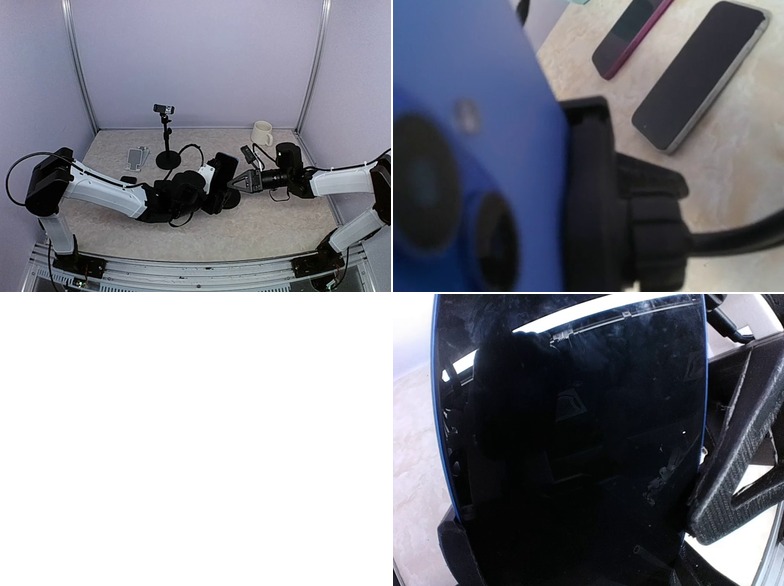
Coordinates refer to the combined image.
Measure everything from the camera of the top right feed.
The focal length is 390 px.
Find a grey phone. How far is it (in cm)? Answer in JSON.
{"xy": [701, 73], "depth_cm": 32.1}
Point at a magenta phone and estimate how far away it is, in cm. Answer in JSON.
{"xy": [636, 22], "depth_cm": 44.3}
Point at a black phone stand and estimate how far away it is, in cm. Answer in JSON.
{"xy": [594, 211], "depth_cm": 9.4}
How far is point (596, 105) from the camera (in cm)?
12.1
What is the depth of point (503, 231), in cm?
6.2
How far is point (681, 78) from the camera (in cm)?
33.9
